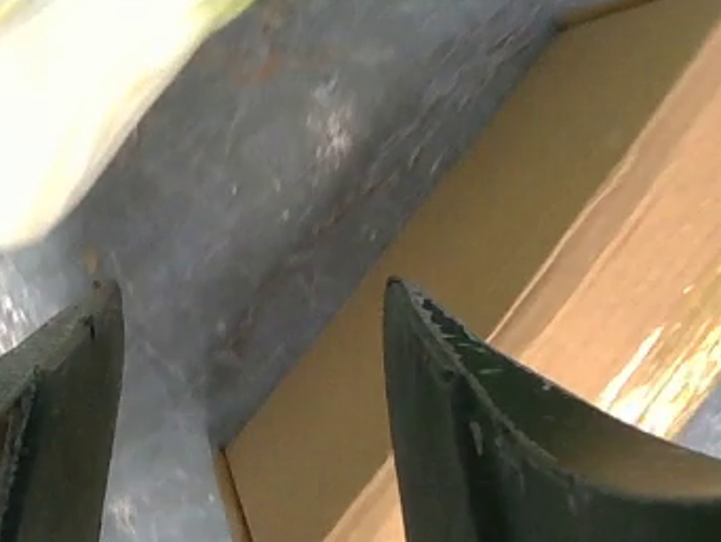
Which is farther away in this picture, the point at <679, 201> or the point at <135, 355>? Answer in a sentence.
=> The point at <135, 355> is deeper.
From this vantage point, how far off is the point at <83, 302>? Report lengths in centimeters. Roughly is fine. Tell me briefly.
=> Close to 13 centimetres.
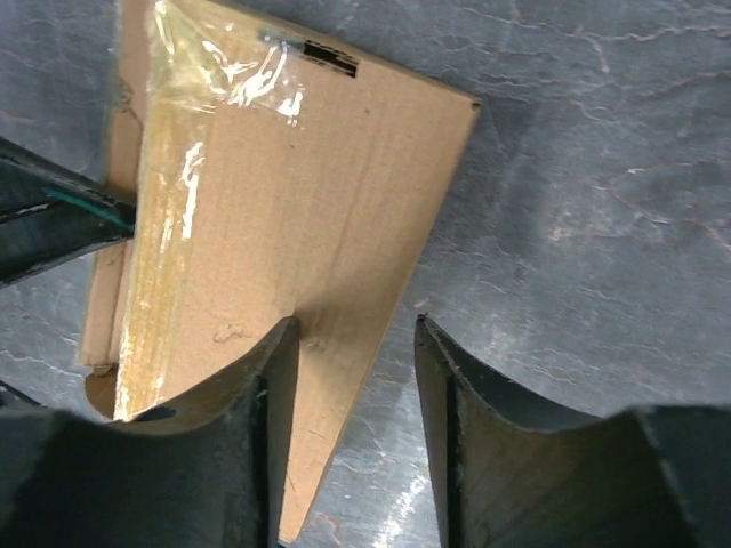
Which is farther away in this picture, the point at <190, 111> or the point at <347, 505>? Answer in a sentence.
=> The point at <347, 505> is deeper.
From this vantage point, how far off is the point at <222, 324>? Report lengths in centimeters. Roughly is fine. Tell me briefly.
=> Close to 16 centimetres.
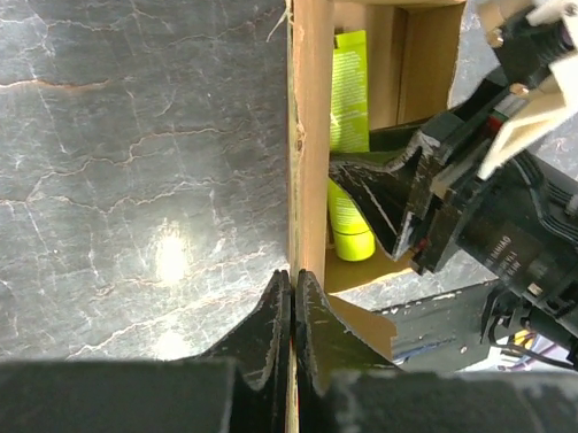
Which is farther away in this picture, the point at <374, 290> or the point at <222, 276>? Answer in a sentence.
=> The point at <374, 290> is deeper.
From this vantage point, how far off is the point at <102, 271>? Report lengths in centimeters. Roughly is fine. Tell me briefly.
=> Close to 26 centimetres.
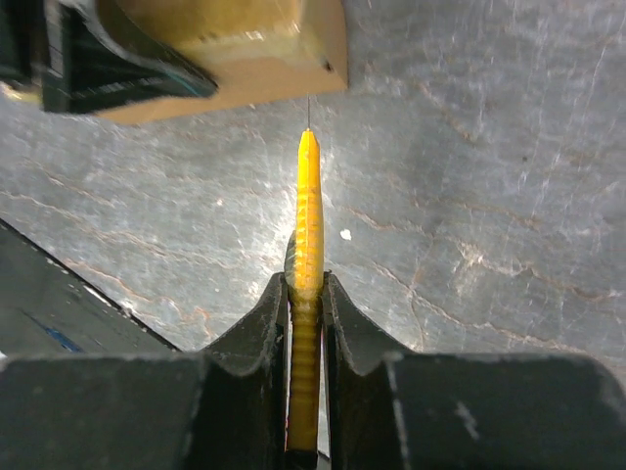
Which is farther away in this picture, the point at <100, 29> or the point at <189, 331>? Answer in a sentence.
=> The point at <189, 331> is deeper.
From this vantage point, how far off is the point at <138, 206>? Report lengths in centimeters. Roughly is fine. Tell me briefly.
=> Close to 31 centimetres.
